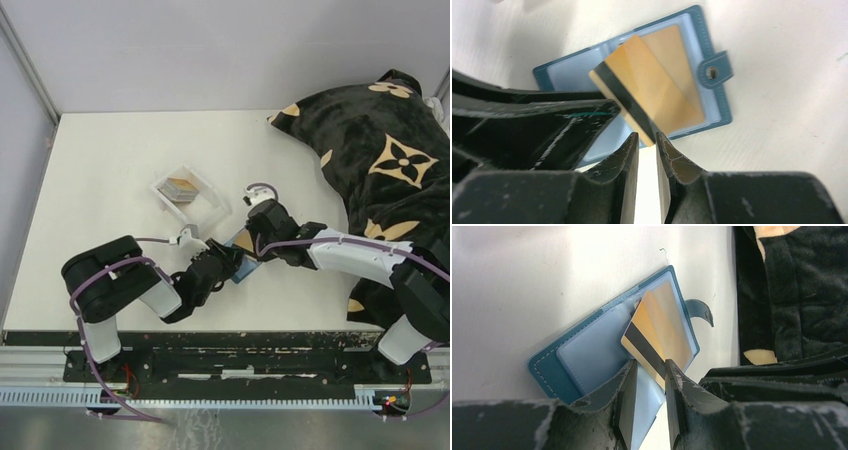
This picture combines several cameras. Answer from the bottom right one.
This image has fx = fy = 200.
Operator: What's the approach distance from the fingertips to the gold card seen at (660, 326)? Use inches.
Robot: approximately 1.6 inches
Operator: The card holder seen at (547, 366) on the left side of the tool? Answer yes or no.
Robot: yes
